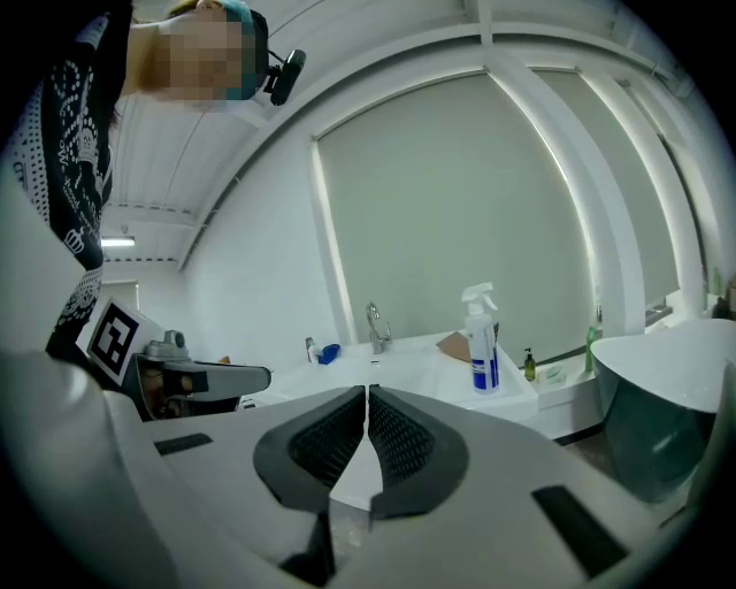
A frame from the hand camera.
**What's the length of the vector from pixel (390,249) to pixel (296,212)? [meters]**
0.714m

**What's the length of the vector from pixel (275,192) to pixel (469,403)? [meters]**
1.702m

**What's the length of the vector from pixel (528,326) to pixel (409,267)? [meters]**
0.753m

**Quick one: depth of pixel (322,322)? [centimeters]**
102.6cm

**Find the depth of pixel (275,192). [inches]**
46.1in

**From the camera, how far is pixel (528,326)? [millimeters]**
734mm

